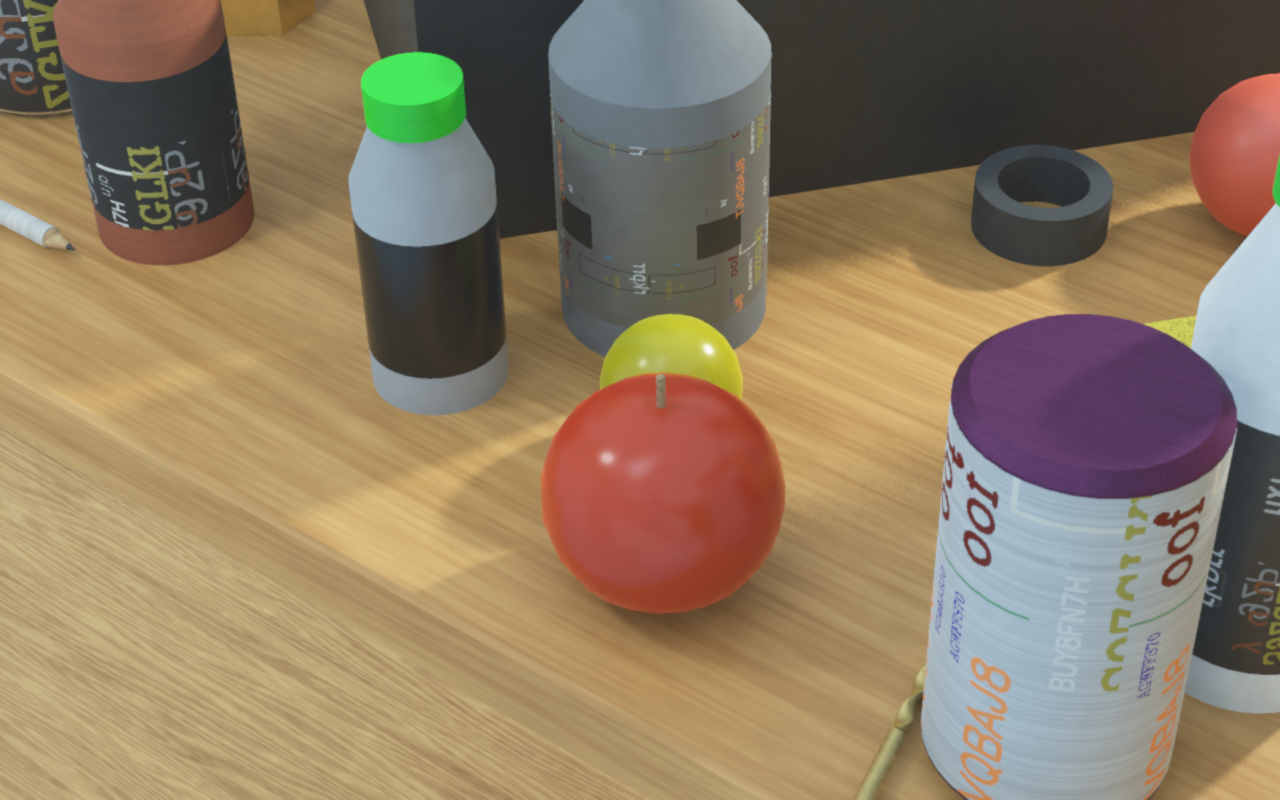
The bottle at (427, 240) lies at roughly 65.5 cm from the camera.
The point at (1148, 614) lies at roughly 51.2 cm from the camera.
The can at (1072, 558) lies at roughly 49.9 cm from the camera.
